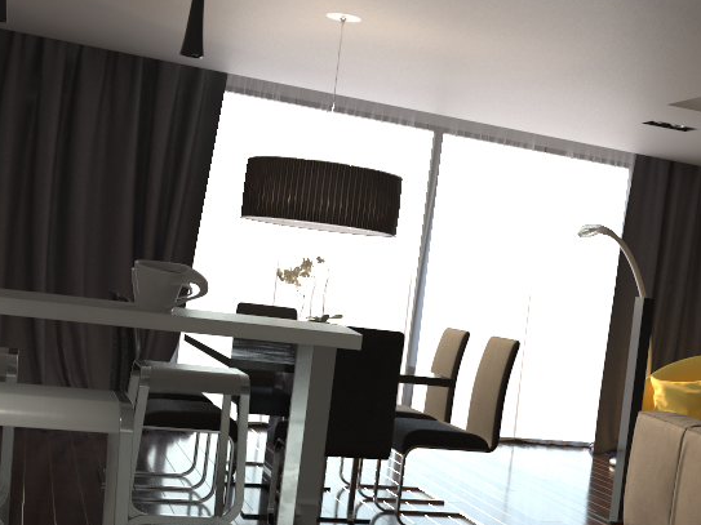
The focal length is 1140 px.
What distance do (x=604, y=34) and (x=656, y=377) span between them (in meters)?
3.54

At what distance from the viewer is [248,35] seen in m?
6.67

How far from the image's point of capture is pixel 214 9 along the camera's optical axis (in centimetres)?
614

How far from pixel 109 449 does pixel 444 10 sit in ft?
10.6

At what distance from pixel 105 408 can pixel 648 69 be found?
432cm

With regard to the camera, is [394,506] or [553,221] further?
[553,221]

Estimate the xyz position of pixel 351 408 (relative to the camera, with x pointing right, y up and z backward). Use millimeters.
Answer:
(7, -621, -4831)

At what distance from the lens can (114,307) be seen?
9.77 feet

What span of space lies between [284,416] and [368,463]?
164 centimetres

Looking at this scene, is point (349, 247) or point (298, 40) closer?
point (298, 40)

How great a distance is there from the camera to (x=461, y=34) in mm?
5902

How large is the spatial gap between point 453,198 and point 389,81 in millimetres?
1830

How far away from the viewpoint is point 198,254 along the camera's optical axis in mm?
8413

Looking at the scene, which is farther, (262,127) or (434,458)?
(262,127)

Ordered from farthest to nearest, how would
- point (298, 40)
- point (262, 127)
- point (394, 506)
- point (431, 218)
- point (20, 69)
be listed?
point (431, 218)
point (262, 127)
point (20, 69)
point (298, 40)
point (394, 506)

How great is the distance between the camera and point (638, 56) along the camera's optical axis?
5825mm

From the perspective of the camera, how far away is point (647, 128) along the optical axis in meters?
7.91

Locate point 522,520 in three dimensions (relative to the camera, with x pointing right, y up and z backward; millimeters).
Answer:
(914, -1378, -5959)

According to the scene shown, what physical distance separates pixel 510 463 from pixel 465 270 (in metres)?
1.78

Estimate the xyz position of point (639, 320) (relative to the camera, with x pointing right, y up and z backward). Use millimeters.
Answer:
(1621, -324, -6246)

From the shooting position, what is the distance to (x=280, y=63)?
7399 millimetres

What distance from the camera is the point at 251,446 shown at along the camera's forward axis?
760 cm

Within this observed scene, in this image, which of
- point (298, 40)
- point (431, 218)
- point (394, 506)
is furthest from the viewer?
point (431, 218)
